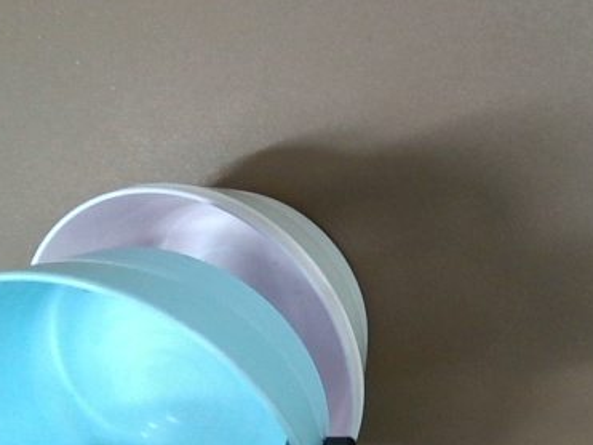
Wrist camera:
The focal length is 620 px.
The spot at <561, 31> or the spot at <272, 42>: which one is farther away from the camera?
the spot at <272, 42>

The spot at <210, 332> or the spot at <435, 168>: which one is farther away from the camera?
the spot at <435, 168>

The spot at <98, 261> or the spot at <208, 186>: which one is farther away from the camera?
the spot at <208, 186>

